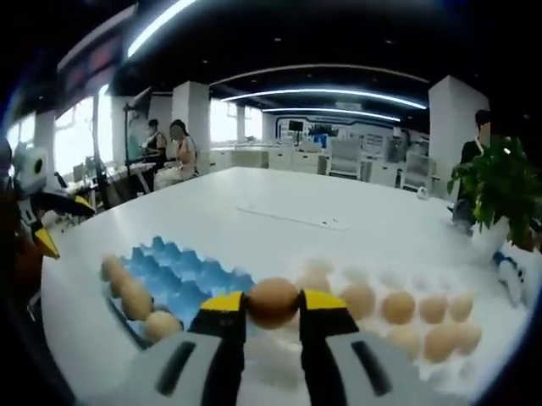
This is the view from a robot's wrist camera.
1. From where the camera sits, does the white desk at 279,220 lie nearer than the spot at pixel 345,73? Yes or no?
yes
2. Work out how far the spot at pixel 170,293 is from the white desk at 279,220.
about 29.4cm
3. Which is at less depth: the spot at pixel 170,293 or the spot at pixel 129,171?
the spot at pixel 170,293
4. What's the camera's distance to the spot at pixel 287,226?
about 39.1cm
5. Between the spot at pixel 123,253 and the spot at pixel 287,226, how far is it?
about 36.4cm
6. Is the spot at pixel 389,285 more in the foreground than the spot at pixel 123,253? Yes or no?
yes
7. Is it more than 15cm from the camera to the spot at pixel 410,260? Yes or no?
yes
